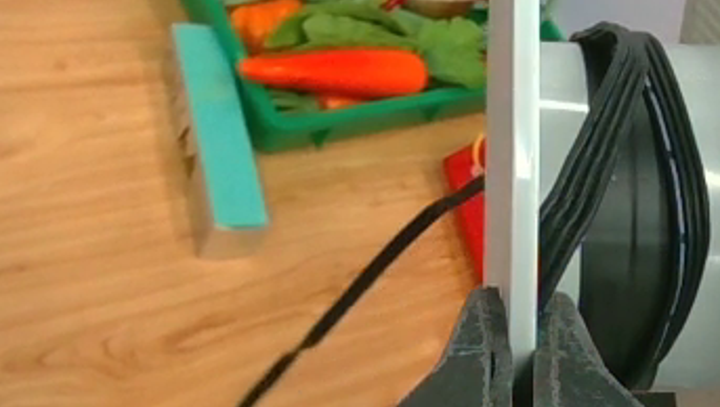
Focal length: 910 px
Which is farther out, the spot at pixel (x=437, y=118) or the spot at pixel (x=192, y=336)?
The spot at pixel (x=437, y=118)

distance the spot at pixel (x=135, y=183) and the spot at pixel (x=551, y=309)
No need to be exact.
~25 in

quick q: the spot at pixel (x=551, y=309) farther from cam than the spot at pixel (x=135, y=183)?
No

Which of these two is further from the camera: the spot at pixel (x=301, y=11), the spot at pixel (x=607, y=212)?
The spot at pixel (x=301, y=11)

How far is the spot at pixel (x=301, y=11) away from the spot at pixel (x=437, y=118)? No need to be exact.
~7 in

If I'm looking through this camera, how far away is the spot at pixel (x=433, y=11)? No need to be exact.
~36 in

how far the spot at pixel (x=607, y=212) from the spot at pixel (x=192, y=336)
No need to be exact.
~22 in

